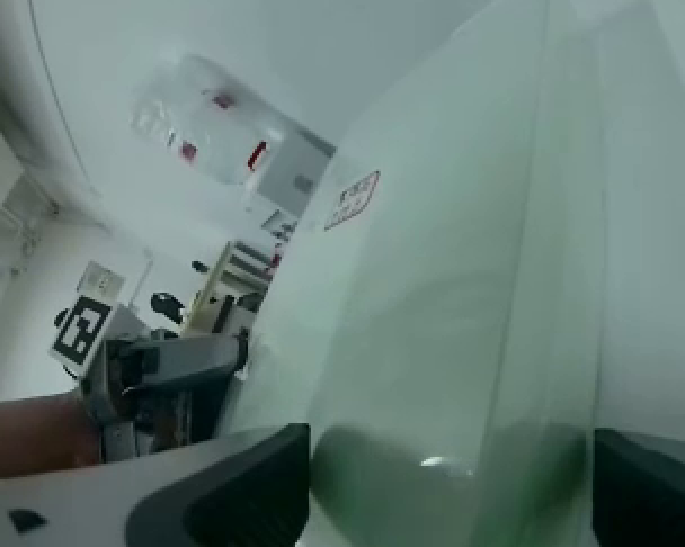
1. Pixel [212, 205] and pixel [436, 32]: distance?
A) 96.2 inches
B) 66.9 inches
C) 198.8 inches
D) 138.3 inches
B) 66.9 inches
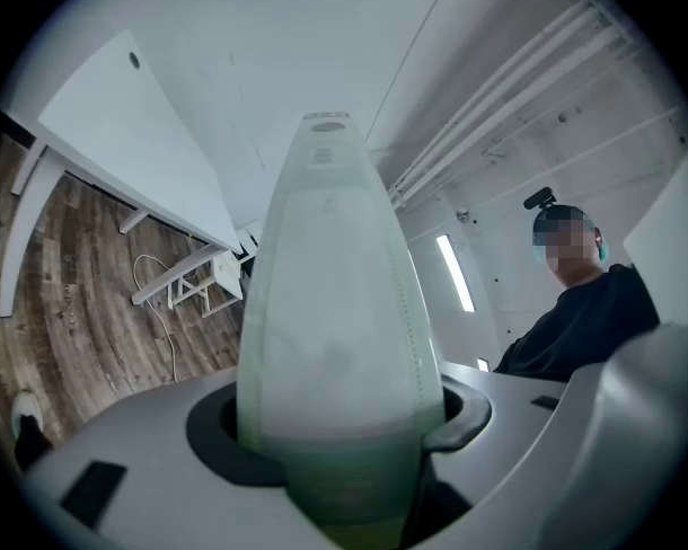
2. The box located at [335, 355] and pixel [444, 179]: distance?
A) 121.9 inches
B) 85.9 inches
B) 85.9 inches
